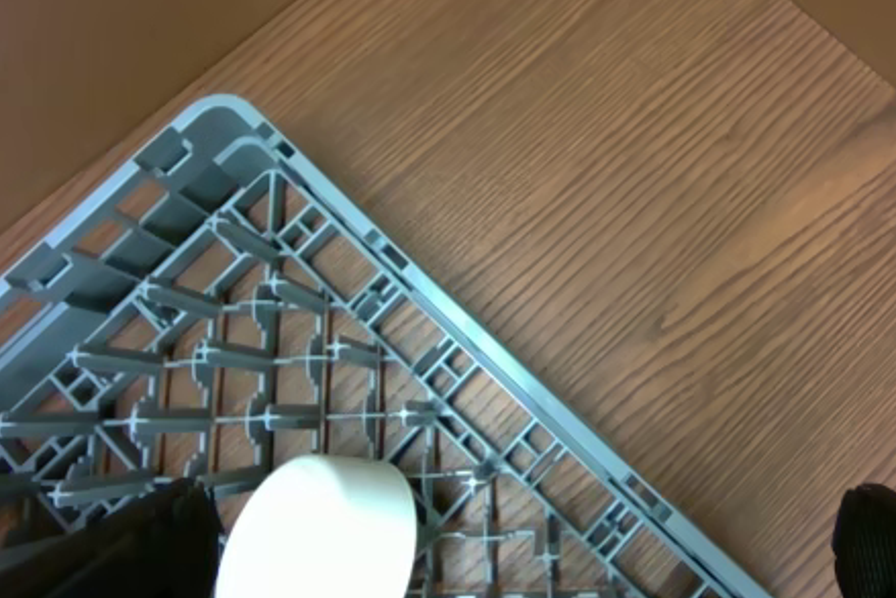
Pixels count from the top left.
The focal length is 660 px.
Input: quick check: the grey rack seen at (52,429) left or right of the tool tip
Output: Left.
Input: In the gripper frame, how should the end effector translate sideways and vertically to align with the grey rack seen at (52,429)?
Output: Left by 0.289 m and down by 0.180 m.
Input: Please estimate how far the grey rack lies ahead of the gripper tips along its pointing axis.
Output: Roughly 0.250 m.
